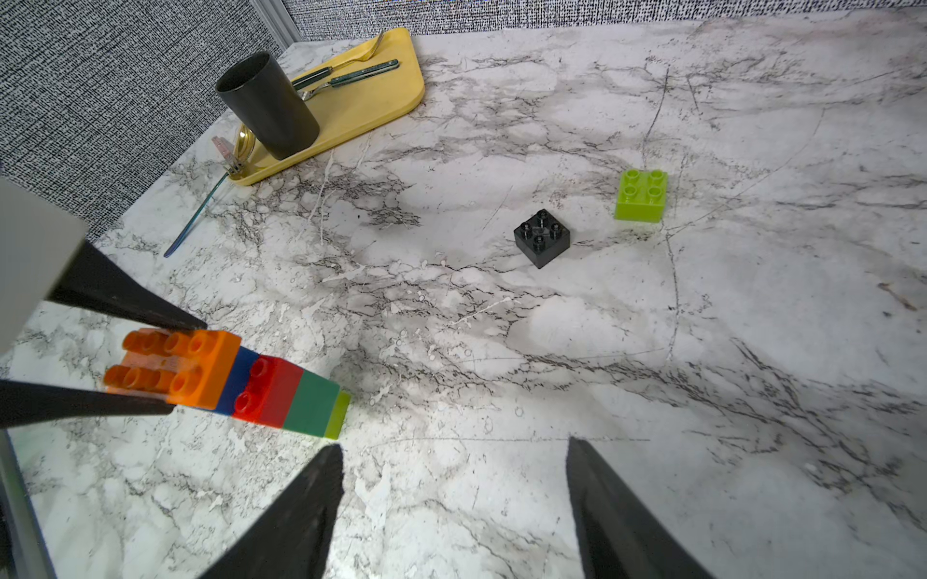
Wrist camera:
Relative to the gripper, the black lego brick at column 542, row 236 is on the right.
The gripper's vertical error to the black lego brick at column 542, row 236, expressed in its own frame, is 4 millimetres up.
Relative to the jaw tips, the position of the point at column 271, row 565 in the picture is lower.
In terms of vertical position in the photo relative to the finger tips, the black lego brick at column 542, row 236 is further up.
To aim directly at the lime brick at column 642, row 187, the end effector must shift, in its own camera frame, up.
